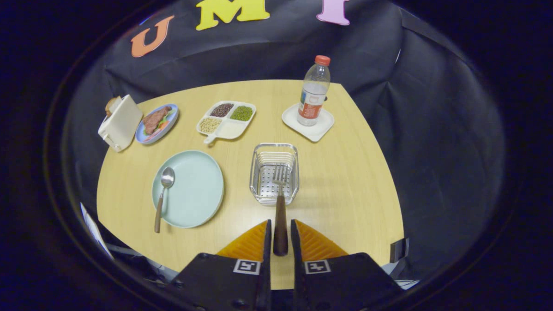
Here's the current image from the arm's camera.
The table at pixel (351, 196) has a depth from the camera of 11.1 in.
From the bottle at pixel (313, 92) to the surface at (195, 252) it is 18.4 in.
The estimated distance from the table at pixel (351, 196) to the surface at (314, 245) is 9.3 in.
